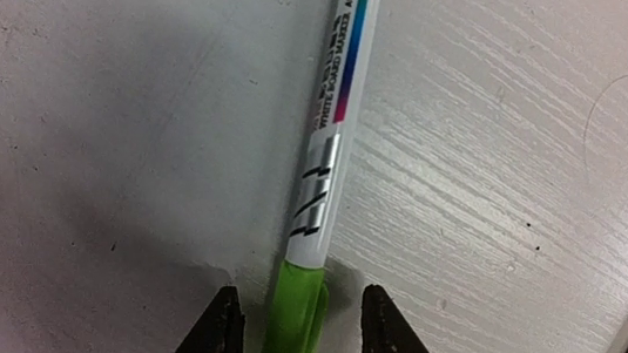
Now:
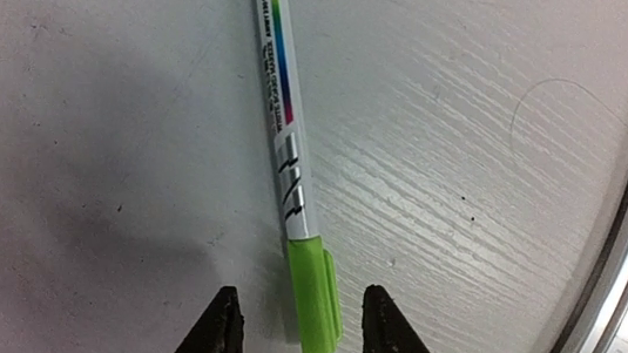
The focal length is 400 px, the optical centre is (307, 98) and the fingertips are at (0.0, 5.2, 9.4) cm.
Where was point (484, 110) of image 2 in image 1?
[555, 116]
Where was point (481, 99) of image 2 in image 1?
[552, 102]
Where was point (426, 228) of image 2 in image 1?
[484, 262]
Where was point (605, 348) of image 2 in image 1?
out of view
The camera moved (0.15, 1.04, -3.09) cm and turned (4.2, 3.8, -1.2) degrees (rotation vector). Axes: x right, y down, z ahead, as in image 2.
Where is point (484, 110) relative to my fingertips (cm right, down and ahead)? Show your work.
Same point in image 1: (555, 116)
Lens distortion: significant, but it mostly cancels in the depth
Without the rotation = (555, 116) rotated by (-4.2, -3.8, 1.2) degrees = (520, 149)
Parallax in y = 149 - 110 = 39 px
Pixels from centre = 149 - 98 = 51 px
Depth = (focal length · move down - pixels from centre · move ahead) / parallax = (400 · 1.04 - 51 · (-3.09)) / 39 = (416 - (-157.59)) / 39 = 573.59 / 39 = 14.7 cm
Right of the camera ≈ 7.0 cm
Down from the camera ≈ 0.5 cm
Offset = (right, down, depth) - fingertips = (7.0, 0.5, 14.7) - (0.0, 5.2, 9.4) = (7.0, -4.7, 5.3) cm
Is that point where the fingertips would close? no
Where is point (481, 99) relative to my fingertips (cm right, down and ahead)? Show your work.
Same point in image 1: (552, 102)
Lens distortion: too large to triangulate
Estimated depth ≈ 14.1 cm
Right of the camera ≈ 6.6 cm
Down from the camera ≈ 0.0 cm
Offset = (right, down, depth) - fingertips = (6.6, 0.0, 14.1) - (0.0, 5.2, 9.4) = (6.6, -5.2, 4.7) cm
Is that point where the fingertips would close? no
